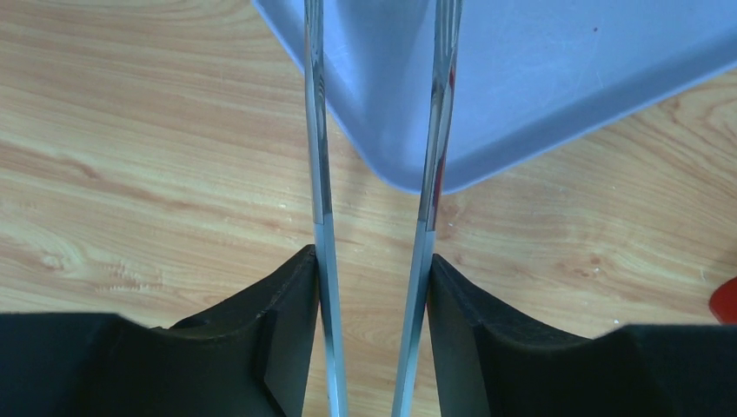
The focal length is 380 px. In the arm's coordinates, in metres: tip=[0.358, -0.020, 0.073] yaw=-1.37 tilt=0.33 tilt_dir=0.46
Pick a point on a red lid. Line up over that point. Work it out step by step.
Red lid: at (720, 297)
Going straight down, the gripper lands at: (386, 185)
Gap right in the image ≈ 0.196 m
Gap up in the image ≈ -0.059 m
Image right, in the arm's axes = (cos(yaw), sin(yaw)) = (cos(-1.37), sin(-1.37)) = (0.199, -0.980)
Image up, in the arm's axes = (-sin(yaw), cos(yaw)) = (0.980, 0.199)
Move = gap right × image right + gap up × image up = 0.196 × (0.199, -0.980) + (-0.059) × (0.980, 0.199) = (-0.019, -0.204) m
New position = tip + move = (0.358, -0.020) + (-0.019, -0.204) = (0.339, -0.224) m
Distance to move = √((-0.019)² + (-0.204)²) = 0.205 m
Lined up already (within 0.02 m)? 0.205 ≥ 0.02, so no
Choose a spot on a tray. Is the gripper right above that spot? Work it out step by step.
Tray: at (569, 62)
Going straight down, the gripper lands at: (386, 185)
Gap right in the image ≈ 0.076 m
Gap up in the image ≈ 0.067 m
Image right, in the arm's axes = (cos(yaw), sin(yaw)) = (cos(-1.37), sin(-1.37)) = (0.199, -0.980)
Image up, in the arm's axes = (-sin(yaw), cos(yaw)) = (0.980, 0.199)
Move = gap right × image right + gap up × image up = 0.076 × (0.199, -0.980) + 0.067 × (0.980, 0.199) = (0.081, -0.061) m
New position = tip + move = (0.358, -0.020) + (0.081, -0.061) = (0.439, -0.081) m
Distance to move = √(0.081² + (-0.061)²) = 0.101 m
Lined up (within 0.02 m)? 0.101 ≥ 0.02, so no
